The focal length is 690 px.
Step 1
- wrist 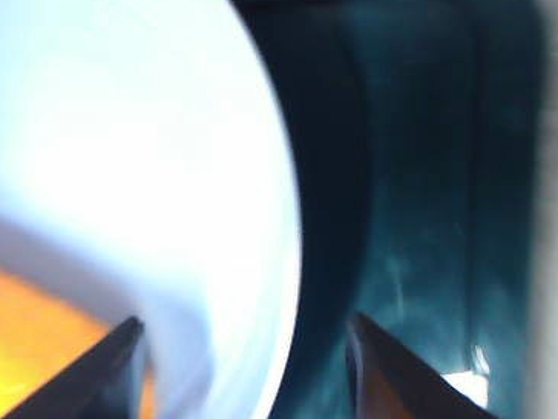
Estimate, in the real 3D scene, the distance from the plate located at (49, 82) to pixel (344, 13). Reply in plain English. From the plate located at (49, 82) to pixel (344, 13) it is 3.9 inches.
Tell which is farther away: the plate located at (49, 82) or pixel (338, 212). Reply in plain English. Measured from the camera, the farther of the plate located at (49, 82) and pixel (338, 212) is the plate located at (49, 82).
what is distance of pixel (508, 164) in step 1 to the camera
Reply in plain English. Seen from the camera, pixel (508, 164) in step 1 lies at a depth of 6.4 inches.
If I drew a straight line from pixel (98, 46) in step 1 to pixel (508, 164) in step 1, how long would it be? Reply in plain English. The straight-line distance between pixel (98, 46) in step 1 and pixel (508, 164) in step 1 is 4.8 inches.
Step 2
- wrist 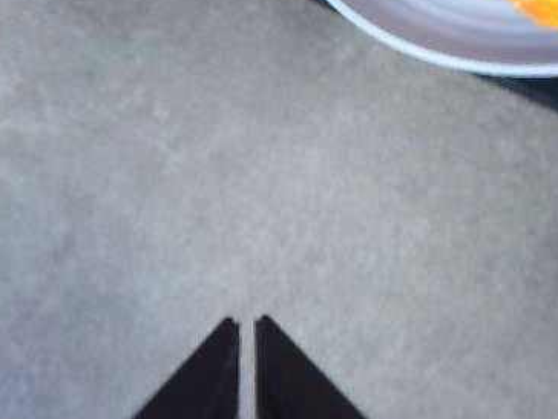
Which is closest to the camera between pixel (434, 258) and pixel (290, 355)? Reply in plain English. Of pixel (434, 258) and pixel (290, 355), the one in front from the camera's view is pixel (290, 355).
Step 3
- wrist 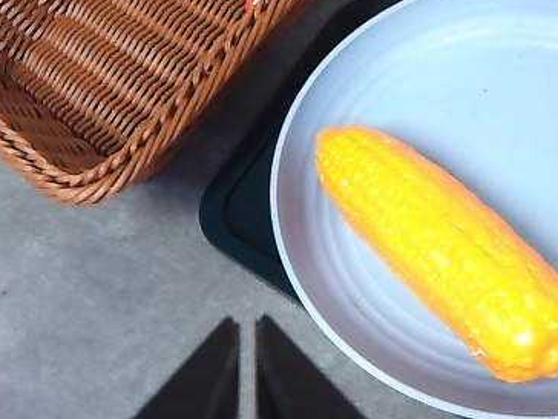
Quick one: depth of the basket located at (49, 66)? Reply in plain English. The z-distance from the camera to the basket located at (49, 66) is 15.7 inches.
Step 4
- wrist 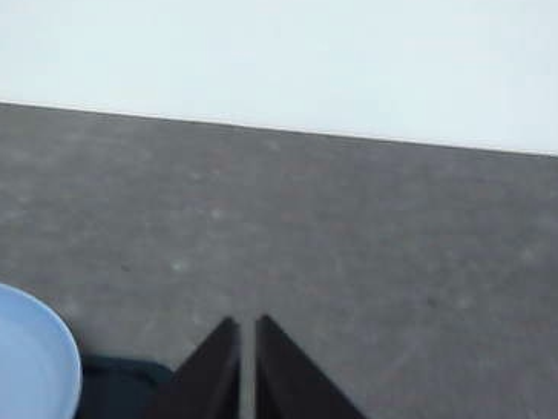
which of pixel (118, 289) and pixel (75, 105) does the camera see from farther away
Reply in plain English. Checking pixel (118, 289) against pixel (75, 105), the farther from the camera turns out to be pixel (75, 105).
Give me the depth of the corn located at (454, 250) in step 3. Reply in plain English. The corn located at (454, 250) in step 3 lies at roughly 10.3 inches from the camera.
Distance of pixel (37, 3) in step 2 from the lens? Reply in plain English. Measured from the camera, pixel (37, 3) in step 2 is 12.4 inches away.
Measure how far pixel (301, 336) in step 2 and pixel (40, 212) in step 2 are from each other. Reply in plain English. Straight-line distance, pixel (301, 336) in step 2 to pixel (40, 212) in step 2: 5.2 inches.
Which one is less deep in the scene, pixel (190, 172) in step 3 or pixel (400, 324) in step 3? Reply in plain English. When pixel (190, 172) in step 3 and pixel (400, 324) in step 3 are compared by distance to the camera, the closer is pixel (400, 324) in step 3.
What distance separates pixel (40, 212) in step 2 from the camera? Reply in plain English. Pixel (40, 212) in step 2 has a depth from the camera of 12.0 inches.
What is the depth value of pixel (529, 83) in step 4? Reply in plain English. The depth of pixel (529, 83) in step 4 is 28.7 inches.
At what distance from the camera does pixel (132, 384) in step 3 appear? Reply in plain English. The range from the camera to pixel (132, 384) in step 3 is 12.7 inches.
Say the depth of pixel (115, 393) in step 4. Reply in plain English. Pixel (115, 393) in step 4 sits 15.8 inches from the camera.
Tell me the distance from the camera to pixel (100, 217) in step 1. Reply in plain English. By my estimate, pixel (100, 217) in step 1 is 8.4 inches from the camera.
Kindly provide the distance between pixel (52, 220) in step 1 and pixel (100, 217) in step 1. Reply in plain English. The segment joining pixel (52, 220) in step 1 and pixel (100, 217) in step 1 has a length of 0.8 inches.
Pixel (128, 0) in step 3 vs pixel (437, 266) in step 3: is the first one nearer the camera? no
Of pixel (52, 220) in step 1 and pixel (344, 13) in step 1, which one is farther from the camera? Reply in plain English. Between pixel (344, 13) in step 1 and pixel (52, 220) in step 1, the one lying at greater depth is pixel (52, 220) in step 1.
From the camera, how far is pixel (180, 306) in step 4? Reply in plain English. From where the picture was taken, pixel (180, 306) in step 4 is about 19.0 inches away.
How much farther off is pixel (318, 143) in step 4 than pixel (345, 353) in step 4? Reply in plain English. The additional distance from the camera to pixel (318, 143) in step 4, beyond pixel (345, 353) in step 4, is 11.3 inches.
